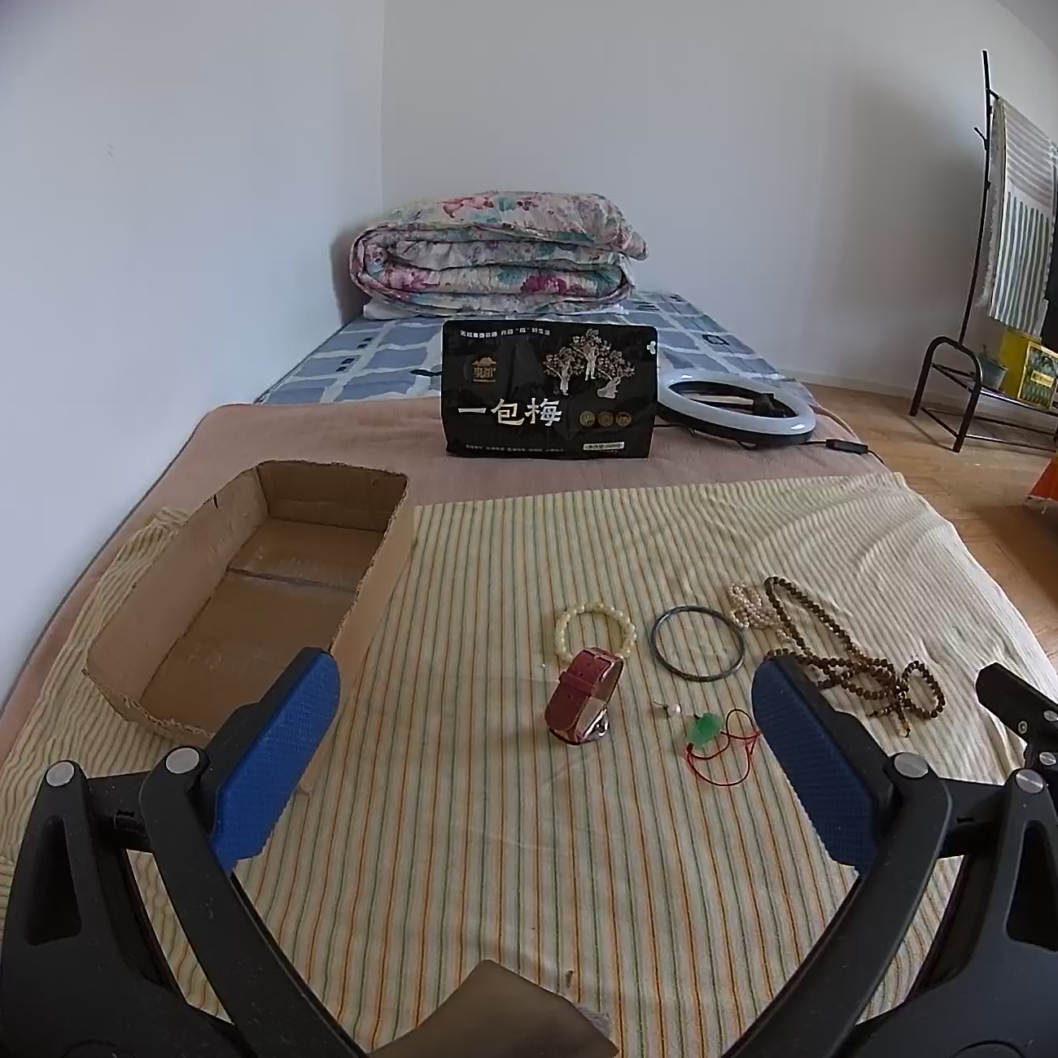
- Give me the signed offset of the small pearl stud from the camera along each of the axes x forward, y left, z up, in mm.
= [294, -81, -124]
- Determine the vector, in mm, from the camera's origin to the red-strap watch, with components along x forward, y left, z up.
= [252, -22, -103]
